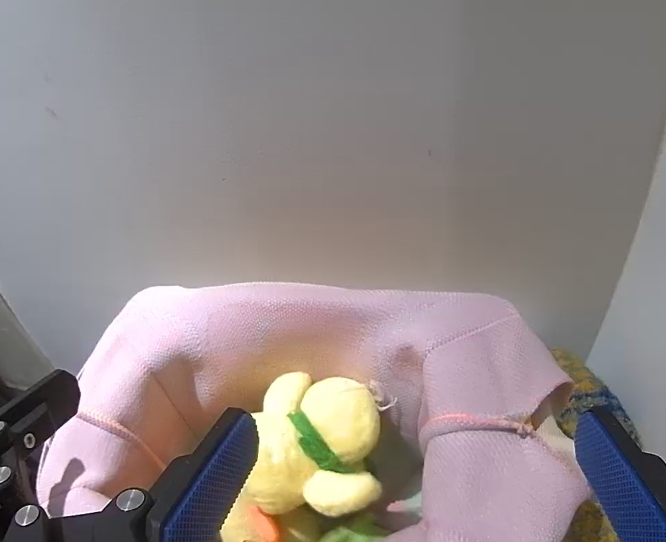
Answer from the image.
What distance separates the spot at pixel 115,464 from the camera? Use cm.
23.6 cm.
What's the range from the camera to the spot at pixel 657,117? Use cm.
27.2 cm.
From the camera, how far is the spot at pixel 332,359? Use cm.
28.2 cm.
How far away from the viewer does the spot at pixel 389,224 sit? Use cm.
37.6 cm.
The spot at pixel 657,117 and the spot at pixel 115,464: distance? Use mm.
512 mm.
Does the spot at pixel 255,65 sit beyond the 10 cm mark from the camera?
Yep.
